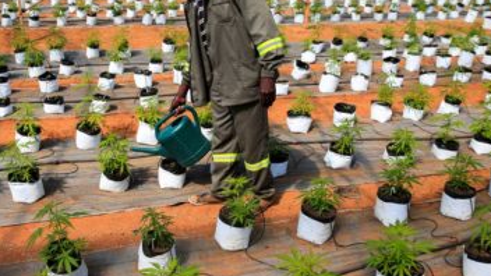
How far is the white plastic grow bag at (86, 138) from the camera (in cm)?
436.3
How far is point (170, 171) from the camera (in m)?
3.740
